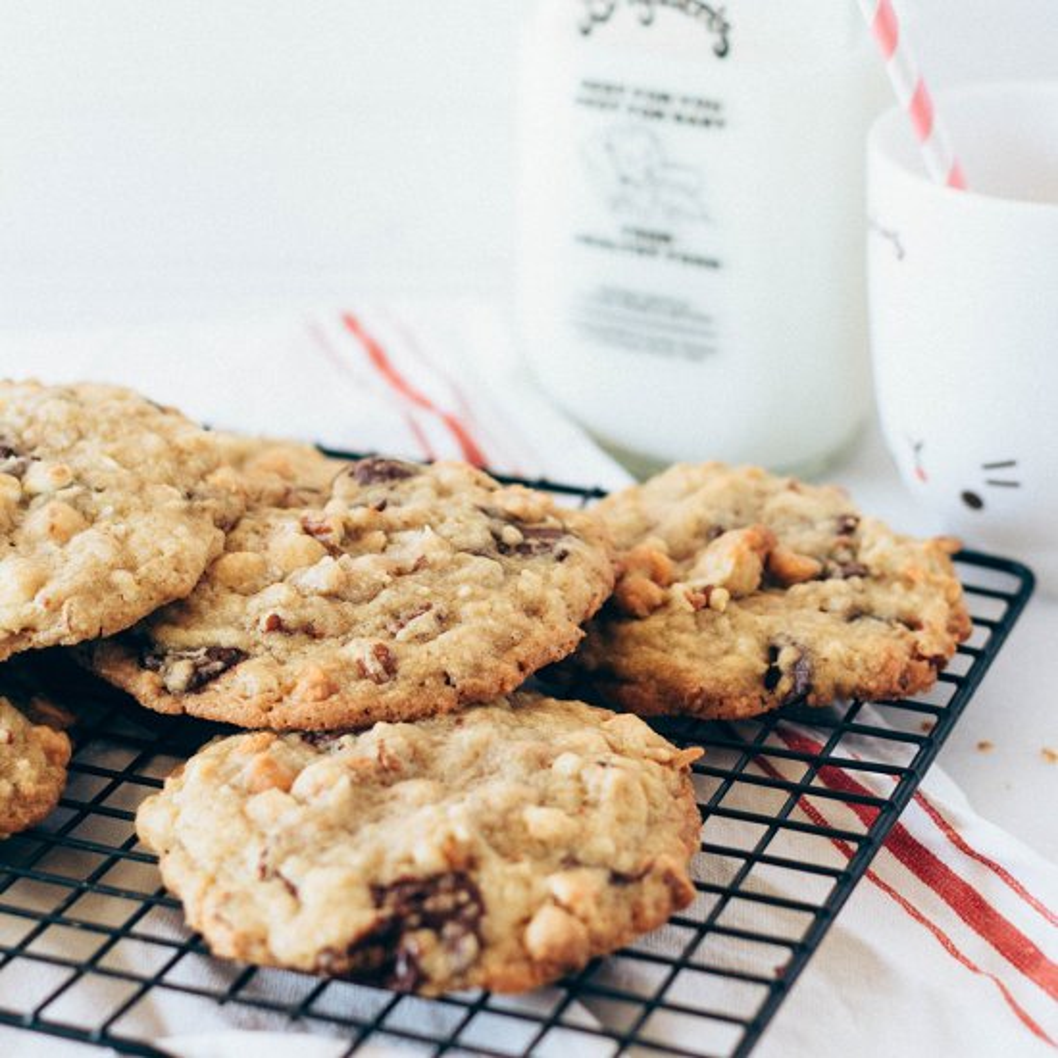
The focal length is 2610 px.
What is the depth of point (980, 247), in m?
0.535
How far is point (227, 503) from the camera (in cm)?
49.8
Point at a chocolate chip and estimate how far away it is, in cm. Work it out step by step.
Location: (406, 928)
Edge pixels: (322, 972), (479, 895)
Size in pixels = sqrt((479 - 322)**2 + (972 - 895)**2) = 175 px
Real size ~ 2.7 cm
Distance from the camera = focal length * real size / size in pixels = 2610 * 2.7 / 175 = 40.3 cm
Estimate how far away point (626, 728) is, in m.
0.461
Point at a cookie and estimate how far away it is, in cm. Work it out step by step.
Location: (433, 843)
Edge pixels: (160, 858), (695, 831)
Size in pixels = sqrt((695 - 160)**2 + (858 - 831)**2) = 536 px
Real size ~ 8.7 cm
Distance from the camera = focal length * real size / size in pixels = 2610 * 8.7 / 536 = 42.4 cm
